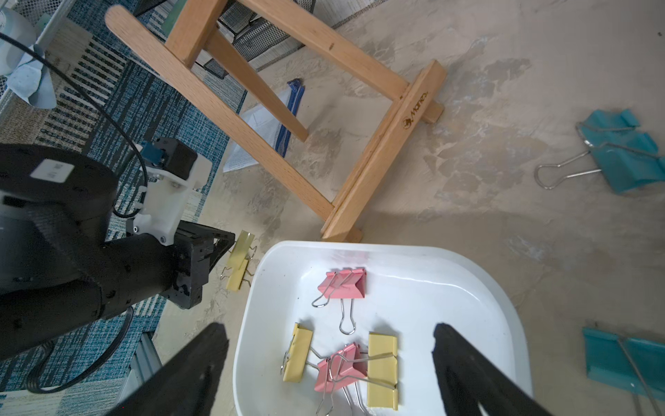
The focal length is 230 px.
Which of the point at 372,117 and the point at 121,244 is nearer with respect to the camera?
the point at 121,244

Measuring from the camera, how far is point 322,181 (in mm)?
352

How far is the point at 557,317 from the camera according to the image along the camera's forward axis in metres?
0.158

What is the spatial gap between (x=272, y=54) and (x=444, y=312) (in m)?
0.675

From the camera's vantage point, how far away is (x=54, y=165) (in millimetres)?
127

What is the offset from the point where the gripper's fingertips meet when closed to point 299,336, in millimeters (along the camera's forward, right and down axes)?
(171, -33, 88)

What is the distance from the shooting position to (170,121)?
1.998 feet

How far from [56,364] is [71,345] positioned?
0.039m

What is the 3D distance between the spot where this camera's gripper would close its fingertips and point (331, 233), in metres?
0.138

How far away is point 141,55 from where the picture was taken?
17.8 cm

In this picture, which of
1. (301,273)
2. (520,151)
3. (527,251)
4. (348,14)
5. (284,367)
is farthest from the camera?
(348,14)

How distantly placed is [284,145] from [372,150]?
0.243 meters

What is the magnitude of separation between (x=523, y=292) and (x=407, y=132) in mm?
152

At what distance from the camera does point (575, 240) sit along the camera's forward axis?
16.4cm

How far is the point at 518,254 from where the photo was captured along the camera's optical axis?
0.181m

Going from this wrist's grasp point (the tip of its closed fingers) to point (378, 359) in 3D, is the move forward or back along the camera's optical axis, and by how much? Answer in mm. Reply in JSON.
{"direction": "forward", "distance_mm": 111}

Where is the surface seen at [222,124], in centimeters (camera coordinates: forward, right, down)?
(20.5, -9.2, -6.6)

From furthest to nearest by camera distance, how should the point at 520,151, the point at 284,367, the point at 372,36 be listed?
the point at 372,36, the point at 284,367, the point at 520,151

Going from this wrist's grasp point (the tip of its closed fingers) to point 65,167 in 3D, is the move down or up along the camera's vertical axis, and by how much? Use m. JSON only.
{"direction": "up", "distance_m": 0.071}

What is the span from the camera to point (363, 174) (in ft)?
0.741

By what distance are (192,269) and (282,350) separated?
142 millimetres

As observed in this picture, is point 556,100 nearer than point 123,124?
Yes

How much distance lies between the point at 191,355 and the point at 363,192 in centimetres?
18.3

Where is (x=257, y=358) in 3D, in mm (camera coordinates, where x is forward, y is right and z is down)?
(259, -79, 158)

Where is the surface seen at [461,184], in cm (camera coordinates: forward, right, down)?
(22.4, 12.8, -1.9)

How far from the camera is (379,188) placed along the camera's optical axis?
28.2cm

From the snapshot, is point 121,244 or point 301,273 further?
point 301,273
